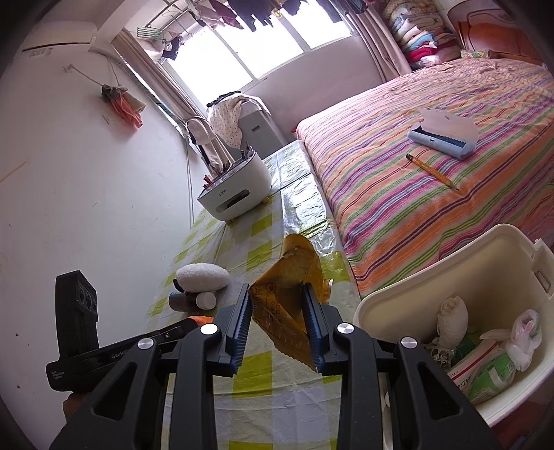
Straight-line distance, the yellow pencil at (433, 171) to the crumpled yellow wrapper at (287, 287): 30 centimetres.
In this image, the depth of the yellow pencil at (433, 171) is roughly 25 centimetres.
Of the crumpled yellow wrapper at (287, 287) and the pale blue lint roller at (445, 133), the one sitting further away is the pale blue lint roller.
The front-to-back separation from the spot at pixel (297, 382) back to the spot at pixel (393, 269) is 6 centimetres.
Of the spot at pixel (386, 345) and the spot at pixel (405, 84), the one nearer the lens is the spot at pixel (386, 345).
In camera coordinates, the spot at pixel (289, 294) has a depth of 12 centimetres.
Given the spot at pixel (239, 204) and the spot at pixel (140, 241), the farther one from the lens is the spot at pixel (140, 241).
